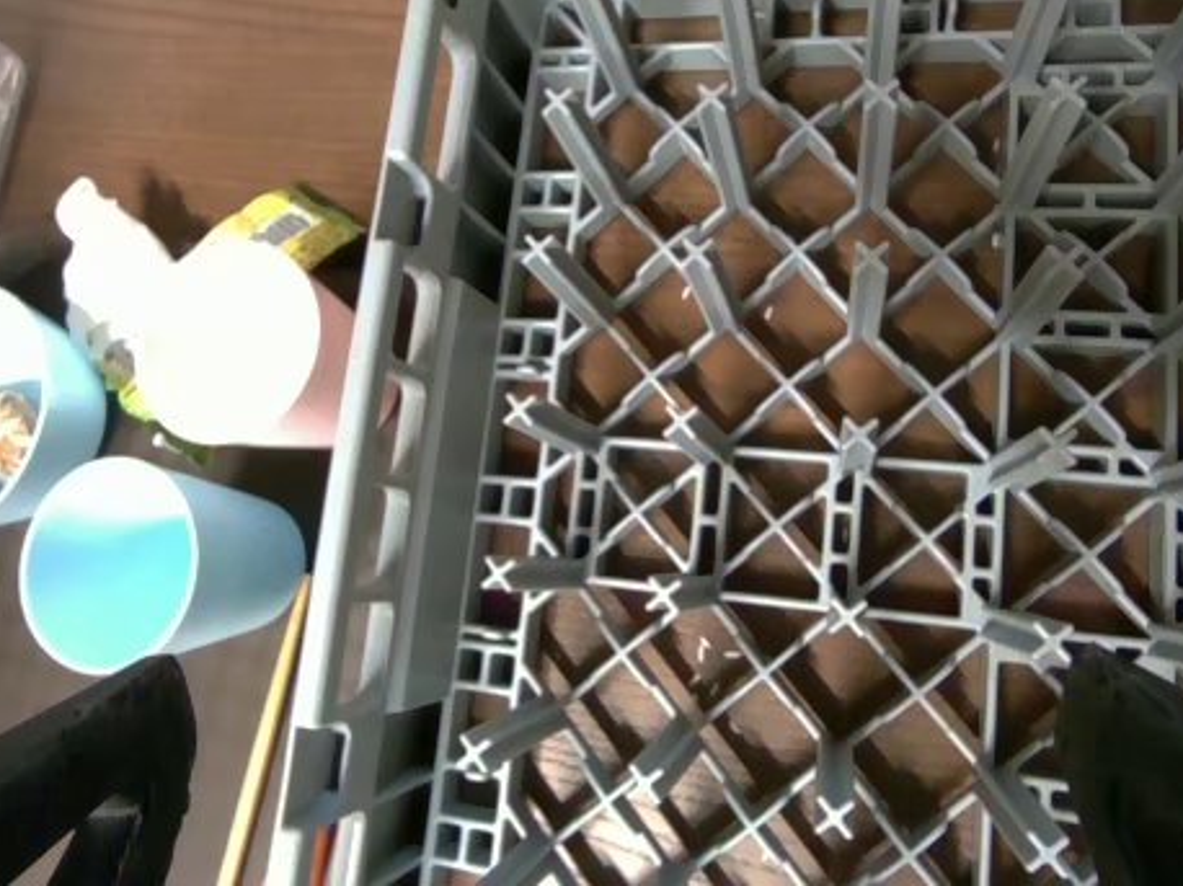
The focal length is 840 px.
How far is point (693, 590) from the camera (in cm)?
26.4
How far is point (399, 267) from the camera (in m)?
0.286
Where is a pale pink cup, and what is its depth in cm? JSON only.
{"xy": [241, 355], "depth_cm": 30.4}
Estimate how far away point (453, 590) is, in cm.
33.2
